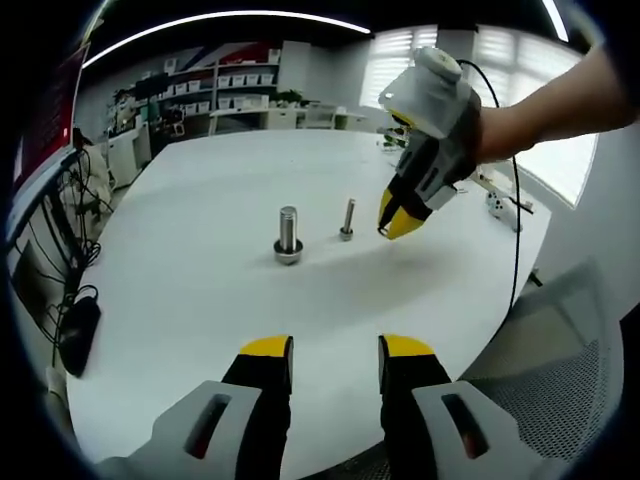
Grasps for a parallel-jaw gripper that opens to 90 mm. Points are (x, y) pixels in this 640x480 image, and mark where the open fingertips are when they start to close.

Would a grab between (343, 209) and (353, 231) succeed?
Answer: Yes

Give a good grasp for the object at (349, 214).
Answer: [[341, 210], [356, 231]]

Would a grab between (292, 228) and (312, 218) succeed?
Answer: No

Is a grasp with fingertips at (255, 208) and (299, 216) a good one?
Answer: No

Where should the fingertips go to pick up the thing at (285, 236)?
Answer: [[261, 237], [314, 229]]

